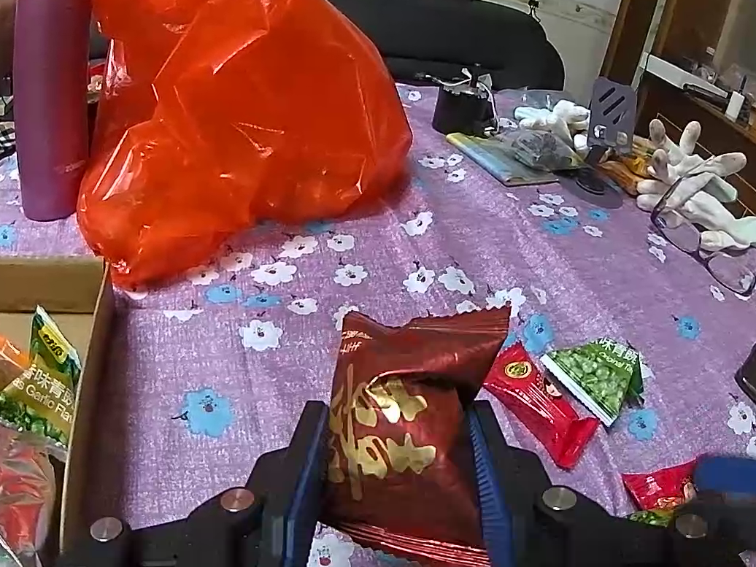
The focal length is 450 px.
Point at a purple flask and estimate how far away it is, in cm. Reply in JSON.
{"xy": [49, 138], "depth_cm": 23.6}
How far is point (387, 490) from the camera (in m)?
0.094
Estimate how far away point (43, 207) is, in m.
0.255
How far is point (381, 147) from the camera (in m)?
0.310
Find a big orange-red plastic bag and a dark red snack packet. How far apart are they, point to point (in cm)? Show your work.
Big orange-red plastic bag: pixel (247, 105), depth ≈ 23.1 cm
Dark red snack packet: pixel (401, 473), depth ≈ 9.4 cm
Offset across the image ≈ 17.2 cm
Depth offset = 23.1 - 9.4 = 13.7 cm
Total distance = √(offset across the image² + depth offset²) = √(17.2² + 13.7²) = 22.0 cm
